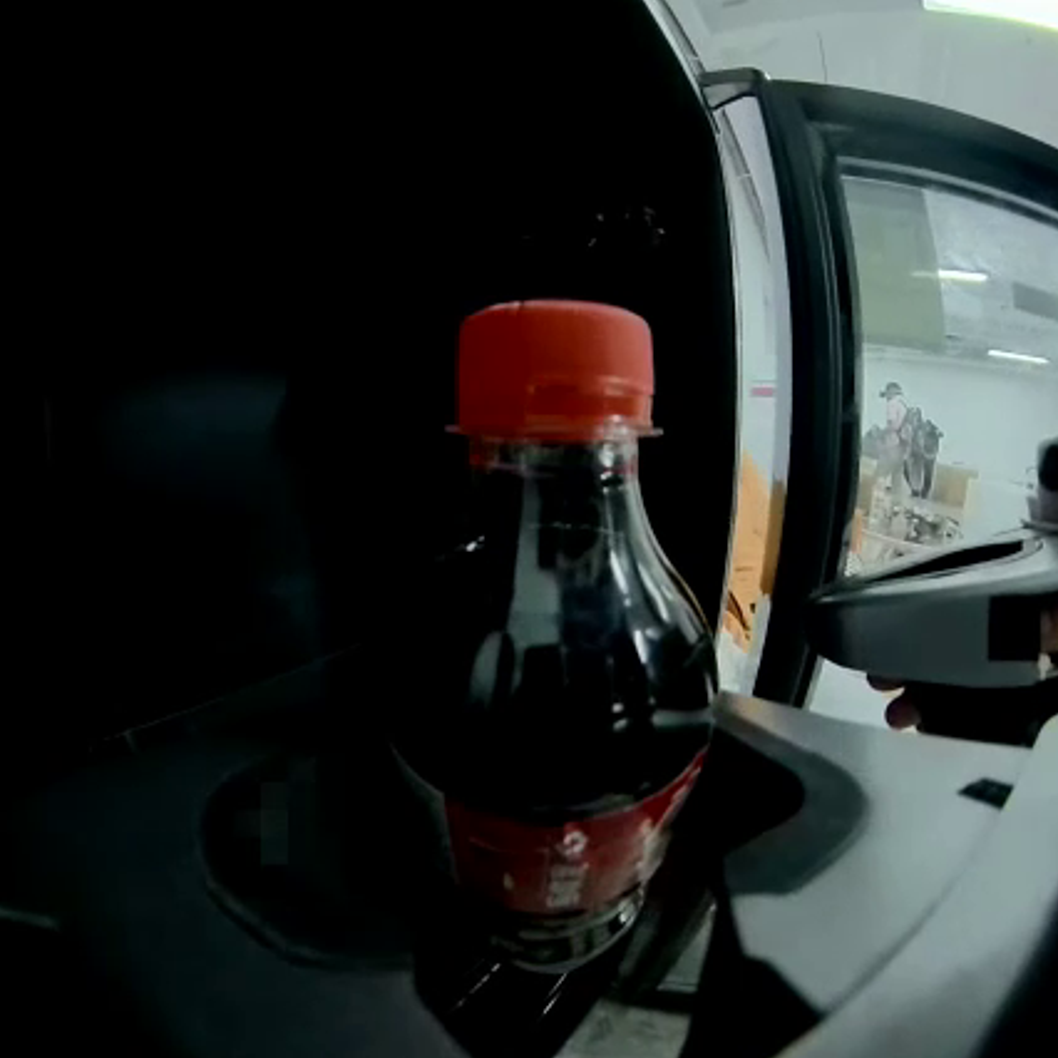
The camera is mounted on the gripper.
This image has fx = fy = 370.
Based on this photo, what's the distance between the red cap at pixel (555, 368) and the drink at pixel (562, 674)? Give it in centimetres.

6.7 cm

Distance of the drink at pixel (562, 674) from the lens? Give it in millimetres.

79 mm

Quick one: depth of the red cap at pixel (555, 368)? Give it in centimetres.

7.8 cm

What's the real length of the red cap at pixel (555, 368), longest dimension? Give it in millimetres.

47 mm

